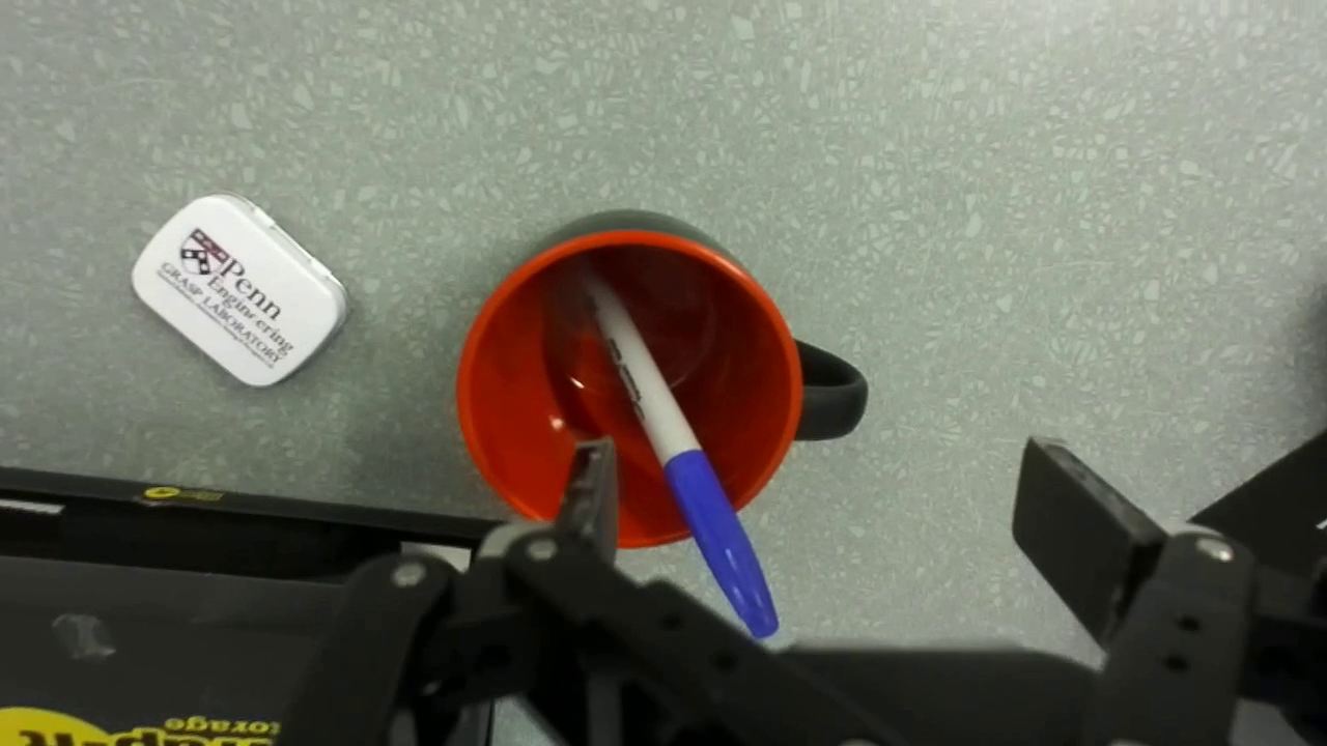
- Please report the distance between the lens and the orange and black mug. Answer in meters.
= 0.262
